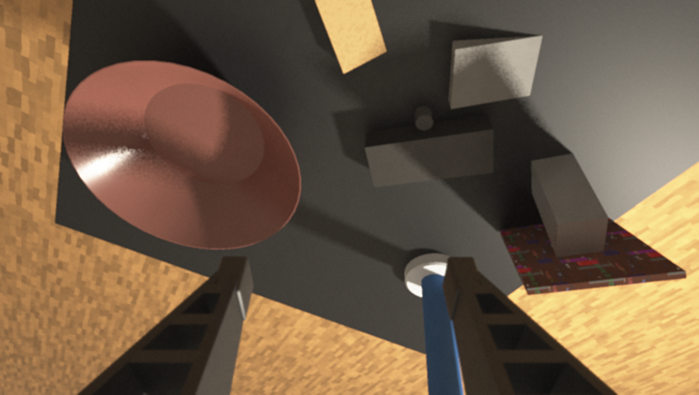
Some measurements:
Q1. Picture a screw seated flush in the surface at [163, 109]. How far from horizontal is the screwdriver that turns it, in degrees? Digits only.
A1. 90

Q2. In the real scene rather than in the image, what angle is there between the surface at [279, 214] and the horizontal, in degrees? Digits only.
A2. 53

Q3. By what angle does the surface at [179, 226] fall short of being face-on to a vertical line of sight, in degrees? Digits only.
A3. 52

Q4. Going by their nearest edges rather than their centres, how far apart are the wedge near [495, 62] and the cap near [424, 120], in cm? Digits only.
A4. 2

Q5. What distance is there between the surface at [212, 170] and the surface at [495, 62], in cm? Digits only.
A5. 37

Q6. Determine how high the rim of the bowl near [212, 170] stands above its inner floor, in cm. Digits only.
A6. 7

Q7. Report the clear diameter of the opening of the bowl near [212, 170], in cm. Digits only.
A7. 26

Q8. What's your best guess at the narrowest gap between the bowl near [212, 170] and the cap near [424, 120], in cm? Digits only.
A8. 14

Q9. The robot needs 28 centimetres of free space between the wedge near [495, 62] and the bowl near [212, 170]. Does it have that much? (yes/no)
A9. No

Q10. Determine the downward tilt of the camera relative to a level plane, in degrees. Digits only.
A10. 48

